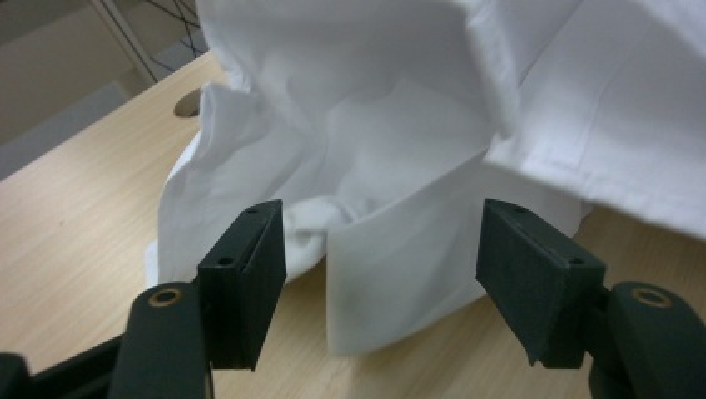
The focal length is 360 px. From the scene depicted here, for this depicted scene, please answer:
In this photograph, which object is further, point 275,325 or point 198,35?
point 198,35

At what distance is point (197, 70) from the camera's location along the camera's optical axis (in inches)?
14.58

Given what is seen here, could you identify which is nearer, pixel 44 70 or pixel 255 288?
pixel 255 288

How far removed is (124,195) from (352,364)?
20.8cm

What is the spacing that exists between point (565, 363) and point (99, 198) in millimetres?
297

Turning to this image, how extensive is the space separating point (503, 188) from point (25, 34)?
1516 mm

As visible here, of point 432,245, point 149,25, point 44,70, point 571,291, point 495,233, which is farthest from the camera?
point 149,25

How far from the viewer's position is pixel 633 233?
16.2cm

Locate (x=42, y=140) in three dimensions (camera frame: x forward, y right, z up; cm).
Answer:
(134.3, -116.3, 22.4)

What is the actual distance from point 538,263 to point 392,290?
0.071 meters

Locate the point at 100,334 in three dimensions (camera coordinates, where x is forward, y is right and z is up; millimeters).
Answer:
(183, -129, -69)

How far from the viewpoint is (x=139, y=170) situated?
0.273m

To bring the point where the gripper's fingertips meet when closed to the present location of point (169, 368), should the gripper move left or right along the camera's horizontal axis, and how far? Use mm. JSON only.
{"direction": "left", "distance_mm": 36}

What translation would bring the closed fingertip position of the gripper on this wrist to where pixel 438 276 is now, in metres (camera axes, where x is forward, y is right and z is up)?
(0.028, 0.024, -0.023)

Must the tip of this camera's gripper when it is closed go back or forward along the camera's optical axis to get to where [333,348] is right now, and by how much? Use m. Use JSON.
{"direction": "forward", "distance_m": 0.038}

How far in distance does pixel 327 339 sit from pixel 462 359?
57 mm

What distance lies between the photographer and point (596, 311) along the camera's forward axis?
0.067 meters

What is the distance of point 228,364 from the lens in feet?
0.247

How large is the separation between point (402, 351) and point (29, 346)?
194 mm

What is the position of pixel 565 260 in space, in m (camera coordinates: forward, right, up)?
(0.069, 0.041, -0.012)

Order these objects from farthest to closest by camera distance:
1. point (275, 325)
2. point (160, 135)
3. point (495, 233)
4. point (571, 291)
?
point (160, 135) → point (275, 325) → point (495, 233) → point (571, 291)

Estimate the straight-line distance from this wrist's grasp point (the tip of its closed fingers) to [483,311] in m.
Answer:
0.072

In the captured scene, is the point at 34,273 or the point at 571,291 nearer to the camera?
the point at 571,291

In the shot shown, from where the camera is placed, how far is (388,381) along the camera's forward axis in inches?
5.59

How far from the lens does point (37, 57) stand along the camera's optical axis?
1142 mm

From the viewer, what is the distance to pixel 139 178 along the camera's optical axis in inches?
10.46

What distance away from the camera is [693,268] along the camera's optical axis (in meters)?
0.147
